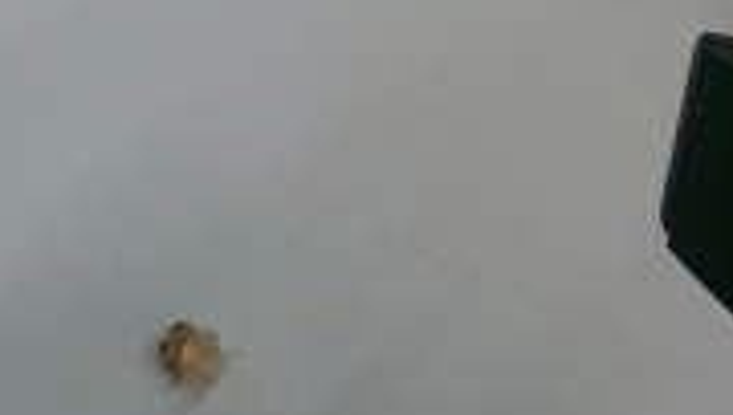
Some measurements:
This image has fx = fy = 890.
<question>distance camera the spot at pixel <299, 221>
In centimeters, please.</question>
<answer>21.9</answer>
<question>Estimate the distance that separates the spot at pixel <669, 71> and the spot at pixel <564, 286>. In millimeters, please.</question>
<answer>76</answer>
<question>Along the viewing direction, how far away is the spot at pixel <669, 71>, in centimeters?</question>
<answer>25.5</answer>
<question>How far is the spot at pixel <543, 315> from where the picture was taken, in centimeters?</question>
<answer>21.6</answer>
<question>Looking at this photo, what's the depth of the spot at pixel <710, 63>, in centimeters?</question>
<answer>9.7</answer>
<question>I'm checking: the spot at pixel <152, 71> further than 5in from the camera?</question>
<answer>yes</answer>
